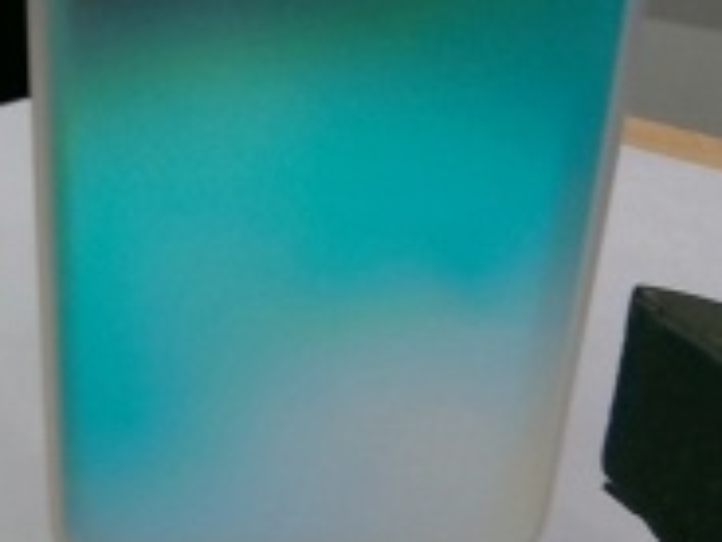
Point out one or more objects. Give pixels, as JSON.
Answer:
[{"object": "case", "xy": [319, 198]}]

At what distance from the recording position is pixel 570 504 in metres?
0.240

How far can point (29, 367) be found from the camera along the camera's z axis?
0.885ft

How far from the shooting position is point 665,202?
40.9cm

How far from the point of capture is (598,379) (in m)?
0.290

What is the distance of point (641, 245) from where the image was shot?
37.1cm

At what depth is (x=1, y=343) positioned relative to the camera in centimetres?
28.0

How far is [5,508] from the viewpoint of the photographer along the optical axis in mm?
216

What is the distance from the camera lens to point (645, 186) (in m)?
0.422
